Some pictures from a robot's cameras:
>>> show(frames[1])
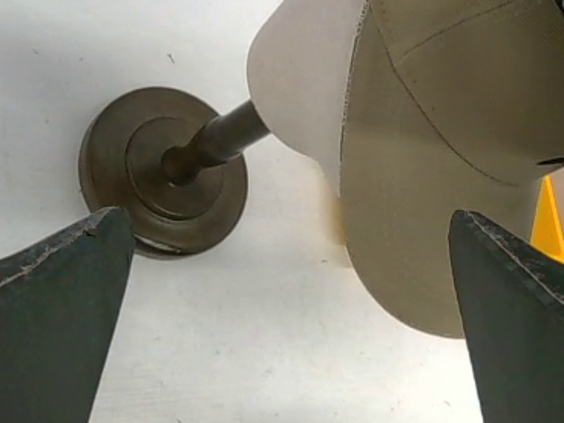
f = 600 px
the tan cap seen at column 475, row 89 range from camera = 21 cm
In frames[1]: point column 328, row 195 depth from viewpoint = 66 cm
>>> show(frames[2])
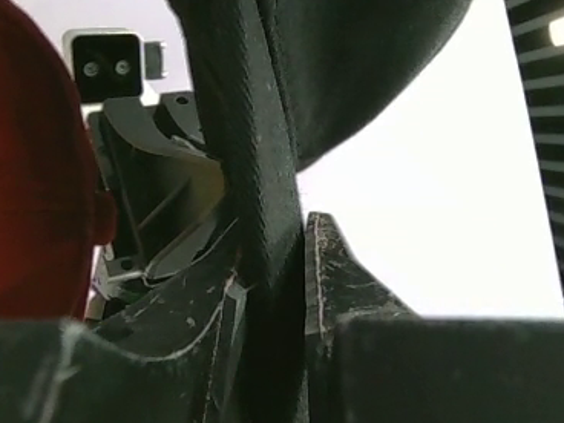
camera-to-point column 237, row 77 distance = 9 cm
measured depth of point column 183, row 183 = 27 cm
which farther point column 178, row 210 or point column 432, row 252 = point column 432, row 252
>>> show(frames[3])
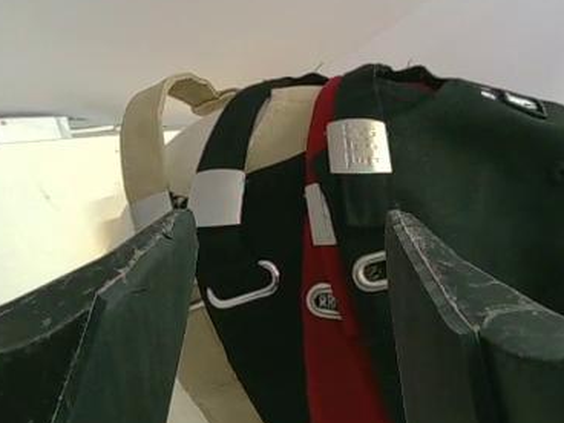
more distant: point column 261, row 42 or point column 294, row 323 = point column 261, row 42
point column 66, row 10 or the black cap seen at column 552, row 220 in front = the black cap seen at column 552, row 220
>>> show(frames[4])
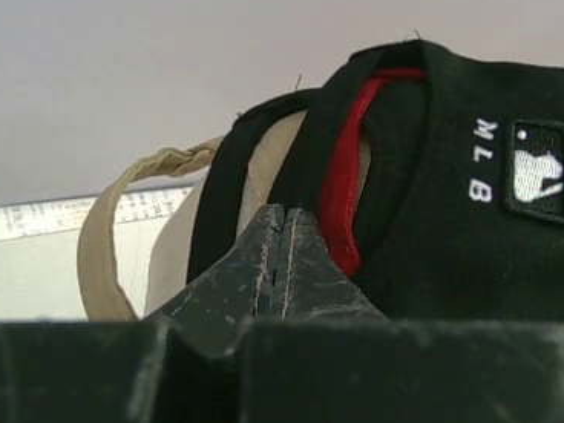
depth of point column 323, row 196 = 14 cm
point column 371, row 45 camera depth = 53 cm
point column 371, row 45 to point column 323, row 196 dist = 42 cm
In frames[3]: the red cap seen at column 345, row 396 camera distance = 20 cm
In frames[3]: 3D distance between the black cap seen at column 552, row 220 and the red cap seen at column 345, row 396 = 9 cm
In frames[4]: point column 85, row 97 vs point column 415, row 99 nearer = point column 415, row 99
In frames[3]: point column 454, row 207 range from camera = 21 cm
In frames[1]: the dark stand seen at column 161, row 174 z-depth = 51 cm
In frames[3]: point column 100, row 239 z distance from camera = 68 cm
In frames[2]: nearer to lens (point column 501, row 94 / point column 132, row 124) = point column 132, row 124
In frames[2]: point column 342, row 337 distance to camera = 3 cm
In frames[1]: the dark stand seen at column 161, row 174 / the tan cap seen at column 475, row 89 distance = 34 cm
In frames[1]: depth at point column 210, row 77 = 60 cm
